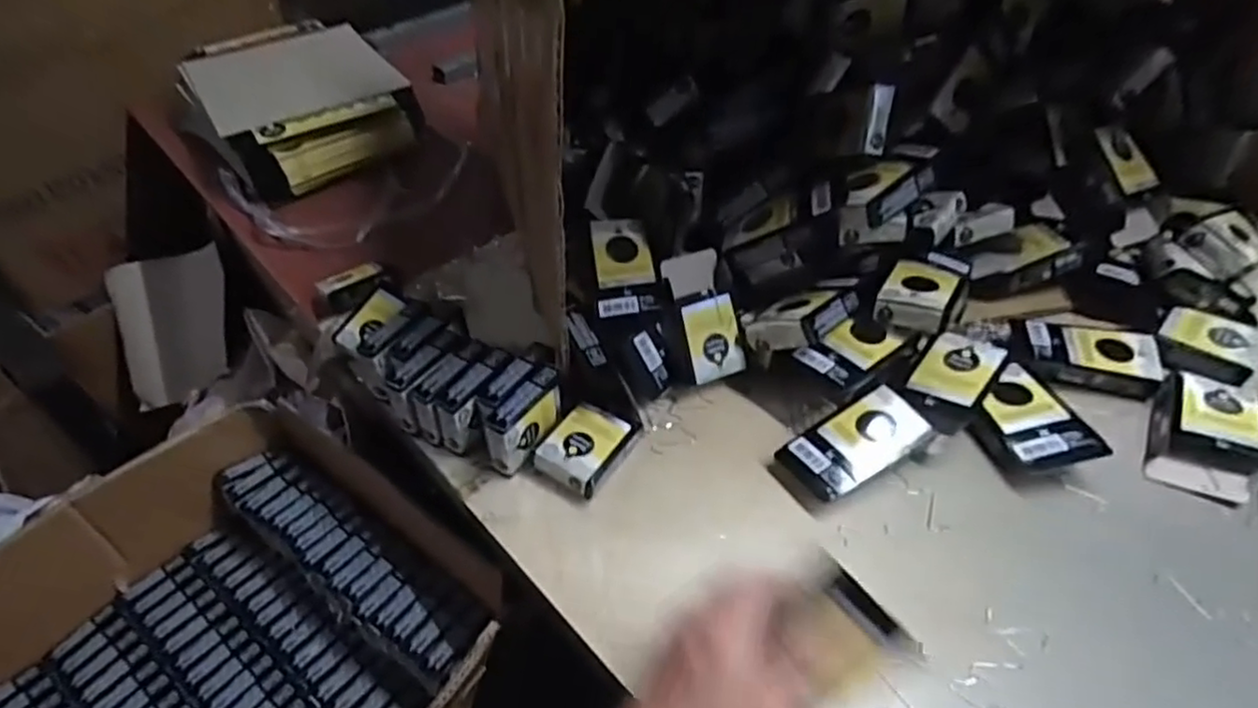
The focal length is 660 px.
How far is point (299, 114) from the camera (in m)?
0.846
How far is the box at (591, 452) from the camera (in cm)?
49.6
